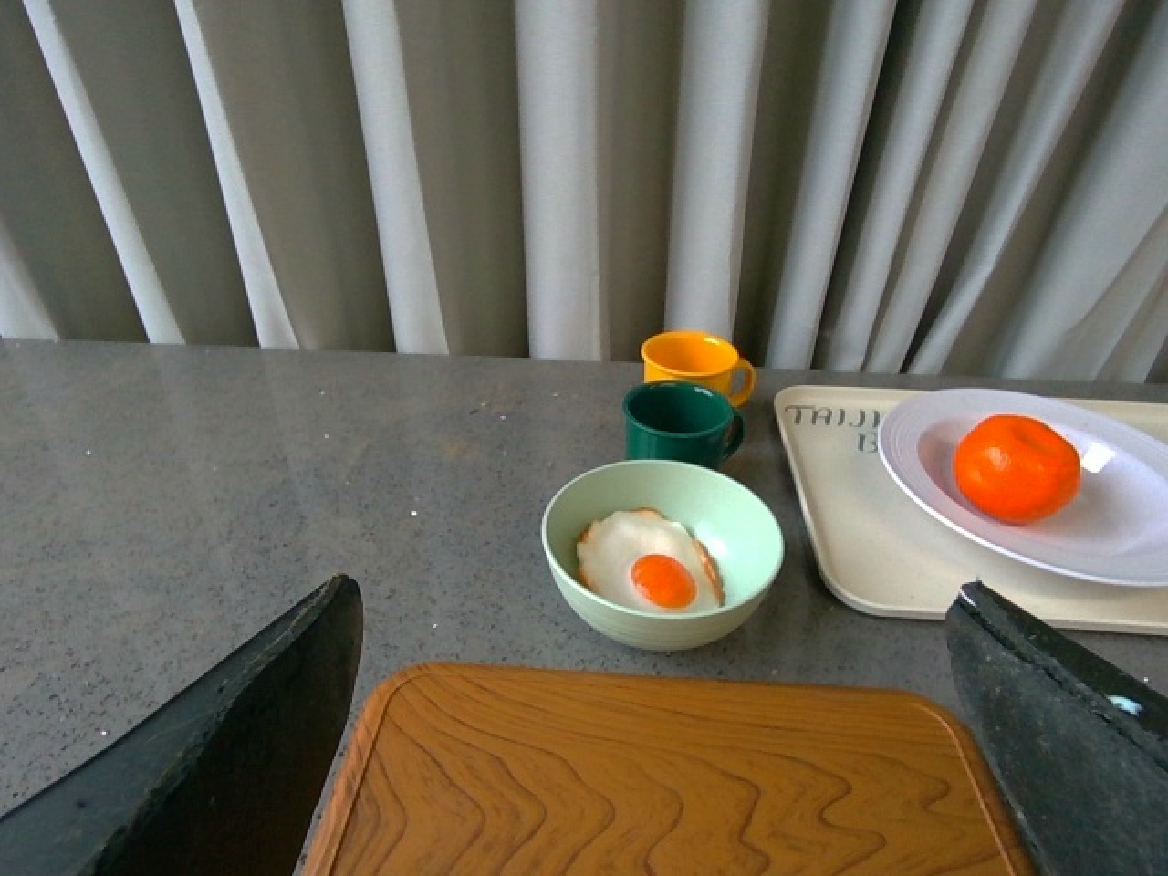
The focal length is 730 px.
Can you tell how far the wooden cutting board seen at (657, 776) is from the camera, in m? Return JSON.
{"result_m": 0.322}
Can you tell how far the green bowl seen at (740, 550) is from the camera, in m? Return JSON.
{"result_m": 0.426}
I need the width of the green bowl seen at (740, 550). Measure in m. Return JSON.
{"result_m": 0.125}
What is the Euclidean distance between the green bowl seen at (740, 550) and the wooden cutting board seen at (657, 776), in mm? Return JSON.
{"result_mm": 147}
